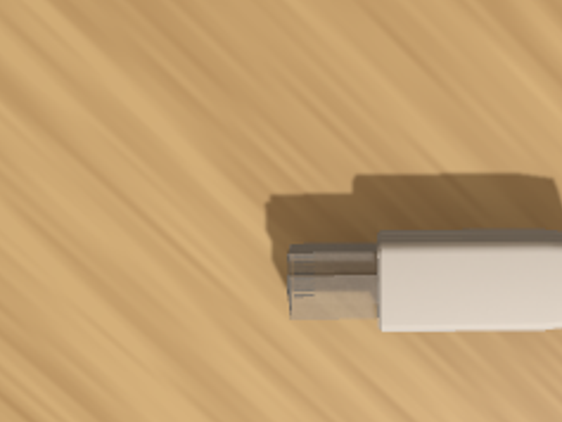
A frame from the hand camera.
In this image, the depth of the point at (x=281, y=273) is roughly 20.0 centimetres.
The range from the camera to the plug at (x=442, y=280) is 18.5 centimetres.
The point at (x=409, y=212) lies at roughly 19.5 centimetres from the camera.
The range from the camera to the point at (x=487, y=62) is 18.9 centimetres.
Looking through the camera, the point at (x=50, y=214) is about 20.1 centimetres away.
